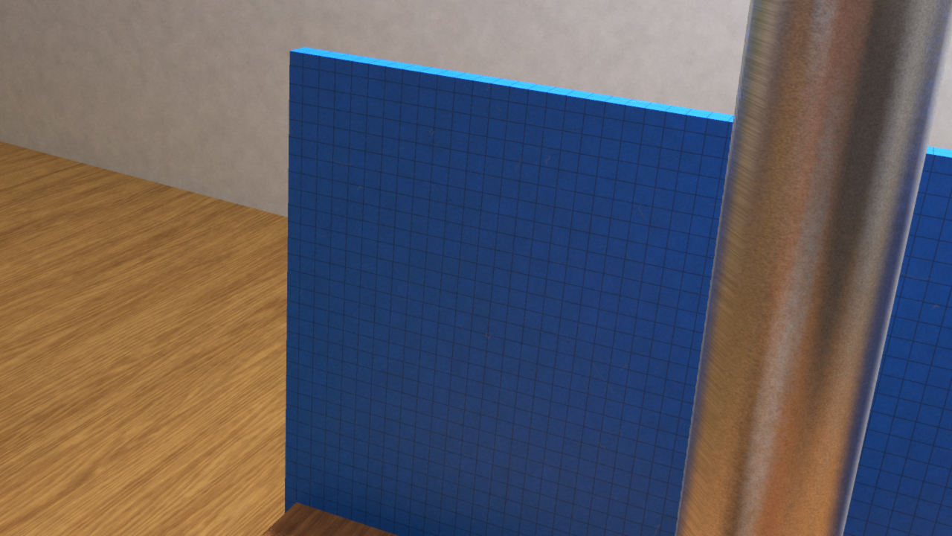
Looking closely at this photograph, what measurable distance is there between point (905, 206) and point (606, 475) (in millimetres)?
400

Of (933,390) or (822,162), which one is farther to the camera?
(933,390)

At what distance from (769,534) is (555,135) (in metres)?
0.320

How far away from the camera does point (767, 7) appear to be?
15.27 inches

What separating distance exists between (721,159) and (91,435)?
2.055 m

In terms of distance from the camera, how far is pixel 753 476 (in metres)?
0.444

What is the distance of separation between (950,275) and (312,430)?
0.492 m

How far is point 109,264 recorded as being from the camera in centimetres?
330.2

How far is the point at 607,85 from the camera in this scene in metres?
3.119

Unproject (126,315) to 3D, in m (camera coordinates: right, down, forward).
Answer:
(-0.995, 0.135, 2.970)

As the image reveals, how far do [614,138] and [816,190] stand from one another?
11.36 inches

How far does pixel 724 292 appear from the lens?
434 millimetres

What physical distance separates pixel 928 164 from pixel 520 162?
0.253 m

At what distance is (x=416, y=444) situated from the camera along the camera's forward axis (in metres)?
0.813

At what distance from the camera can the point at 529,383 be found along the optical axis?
2.478ft

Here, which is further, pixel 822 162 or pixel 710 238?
pixel 710 238

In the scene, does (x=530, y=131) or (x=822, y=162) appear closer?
(x=822, y=162)

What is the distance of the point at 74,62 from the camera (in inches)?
162.19

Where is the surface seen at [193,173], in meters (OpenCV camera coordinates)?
(-1.086, -0.361, 4.001)

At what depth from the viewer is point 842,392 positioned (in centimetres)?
42.5

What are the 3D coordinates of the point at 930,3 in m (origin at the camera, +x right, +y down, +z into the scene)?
(0.160, -0.093, 0.366)
